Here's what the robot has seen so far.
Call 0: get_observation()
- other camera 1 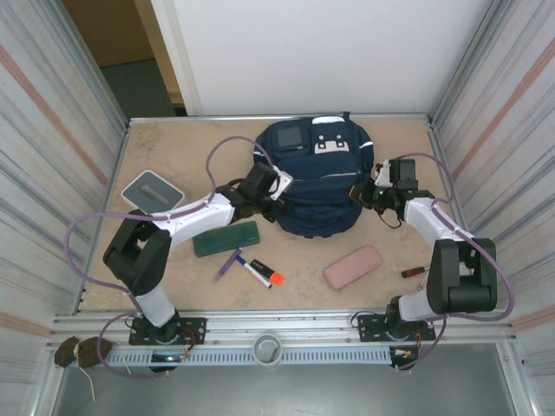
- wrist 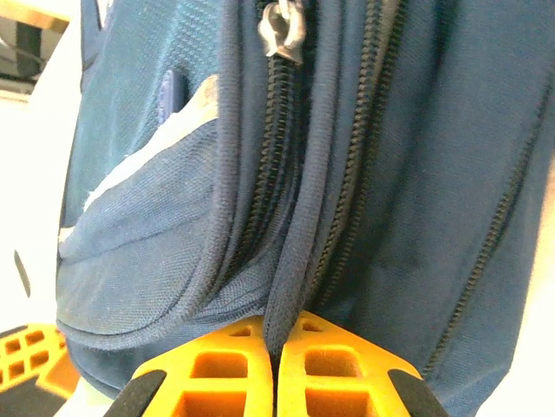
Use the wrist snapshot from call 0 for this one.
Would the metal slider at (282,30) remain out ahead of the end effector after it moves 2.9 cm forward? no
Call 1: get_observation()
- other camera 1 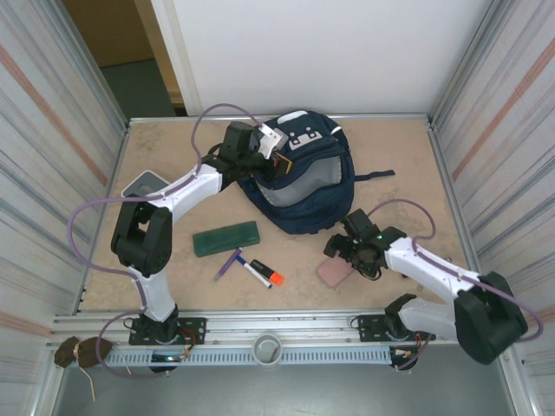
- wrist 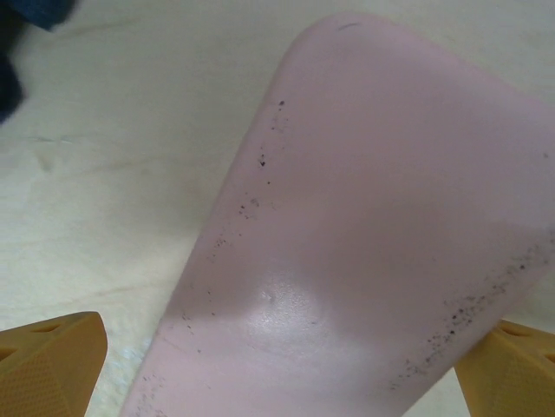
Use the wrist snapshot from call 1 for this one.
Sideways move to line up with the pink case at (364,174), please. It's 1.8 cm right.
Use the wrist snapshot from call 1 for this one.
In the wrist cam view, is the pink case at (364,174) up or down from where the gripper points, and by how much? About 4.6 cm up.
